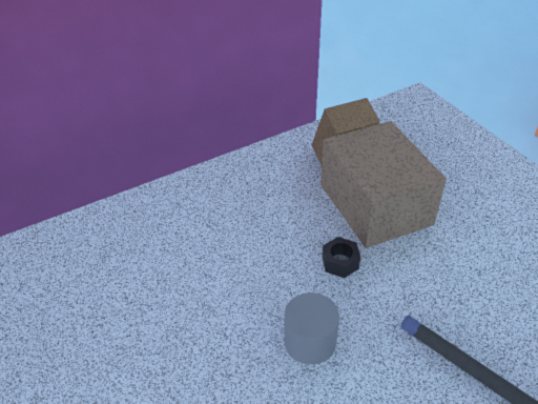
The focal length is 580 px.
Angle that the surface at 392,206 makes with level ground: 90°
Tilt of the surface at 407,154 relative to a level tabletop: 0°
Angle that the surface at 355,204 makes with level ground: 90°
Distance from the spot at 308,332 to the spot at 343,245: 12 cm
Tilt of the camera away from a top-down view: 46°
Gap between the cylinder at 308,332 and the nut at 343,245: 5 cm
